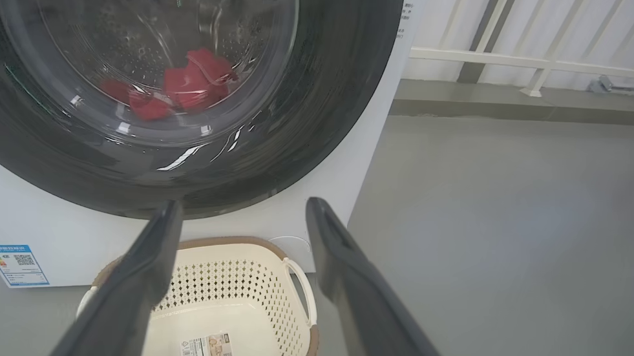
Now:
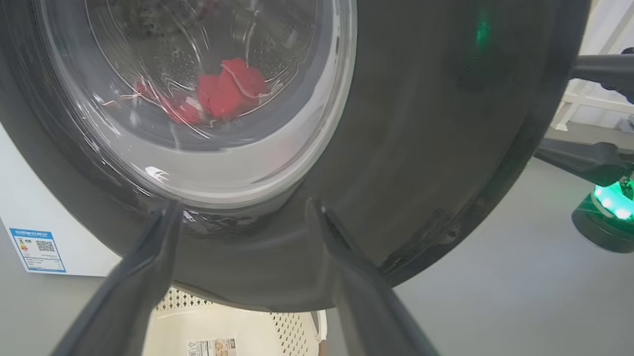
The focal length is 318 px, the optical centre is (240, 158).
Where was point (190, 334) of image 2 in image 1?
[184, 333]
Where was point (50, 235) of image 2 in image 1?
[27, 248]
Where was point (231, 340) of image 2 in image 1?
[224, 335]
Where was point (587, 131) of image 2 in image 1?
[561, 95]
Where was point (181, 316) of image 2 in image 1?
[173, 317]
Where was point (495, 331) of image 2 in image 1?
[485, 298]
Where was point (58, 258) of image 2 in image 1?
[39, 270]
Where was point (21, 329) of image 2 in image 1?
[8, 346]
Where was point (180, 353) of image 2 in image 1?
[174, 354]
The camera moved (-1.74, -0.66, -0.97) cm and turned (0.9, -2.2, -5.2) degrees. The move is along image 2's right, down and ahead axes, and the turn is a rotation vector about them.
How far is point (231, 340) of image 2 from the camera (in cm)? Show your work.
Same point in image 1: (224, 335)
Lens distortion: small
Corrected for the turn = (224, 335) rotated by (-0.9, 2.2, 5.2) degrees = (220, 340)
Parallax in x = 220 − 231 = -11 px
Pixels from centre = 220 − 240 = -20 px
Depth = (focal length × move right − pixels from centre × move ahead) / parallax = (318 × (-1.74) − (-20) × (-0.97)) / (-11) = (-553.32 − 19.4) / (-11) = -572.72 / (-11) = 52.1 cm
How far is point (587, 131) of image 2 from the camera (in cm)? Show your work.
Same point in image 1: (561, 95)
Lens distortion: too large to triangulate
Depth ≈ 115.0 cm
